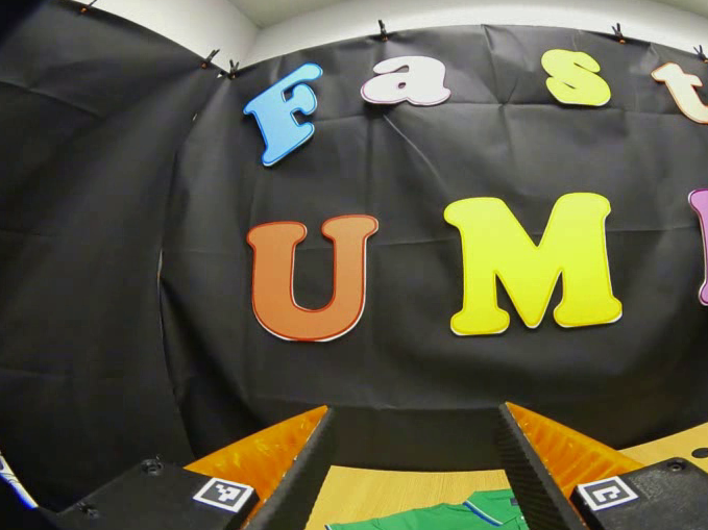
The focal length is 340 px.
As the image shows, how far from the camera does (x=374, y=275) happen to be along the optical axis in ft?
2.152

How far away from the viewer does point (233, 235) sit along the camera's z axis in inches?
31.35

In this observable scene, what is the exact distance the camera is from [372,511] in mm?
409

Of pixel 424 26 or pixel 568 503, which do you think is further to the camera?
pixel 424 26

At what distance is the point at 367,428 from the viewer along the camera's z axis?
582 millimetres

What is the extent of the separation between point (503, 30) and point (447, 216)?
0.777 meters

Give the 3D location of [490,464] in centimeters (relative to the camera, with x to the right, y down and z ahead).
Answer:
(24.4, 44.7, 49.8)

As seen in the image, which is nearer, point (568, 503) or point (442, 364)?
point (568, 503)

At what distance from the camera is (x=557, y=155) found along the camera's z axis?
0.585 m

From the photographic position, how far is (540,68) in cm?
65.7

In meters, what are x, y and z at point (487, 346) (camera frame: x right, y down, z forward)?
(0.236, 0.168, 0.548)

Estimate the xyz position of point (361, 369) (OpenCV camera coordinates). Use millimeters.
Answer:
(8, 226, 611)

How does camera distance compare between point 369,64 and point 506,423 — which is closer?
point 506,423

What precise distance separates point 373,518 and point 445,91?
104.8cm

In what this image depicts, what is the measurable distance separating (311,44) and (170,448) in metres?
1.474

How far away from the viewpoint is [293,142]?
834 mm

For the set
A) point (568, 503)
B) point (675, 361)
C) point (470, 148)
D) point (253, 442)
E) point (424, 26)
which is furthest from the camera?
point (424, 26)

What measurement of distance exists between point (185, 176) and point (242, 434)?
77.3cm

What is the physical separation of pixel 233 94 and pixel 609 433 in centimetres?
151.9

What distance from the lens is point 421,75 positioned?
757mm

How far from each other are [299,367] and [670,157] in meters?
0.979

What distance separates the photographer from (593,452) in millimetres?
75

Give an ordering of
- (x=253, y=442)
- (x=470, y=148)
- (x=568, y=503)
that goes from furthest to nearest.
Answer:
(x=470, y=148) → (x=253, y=442) → (x=568, y=503)
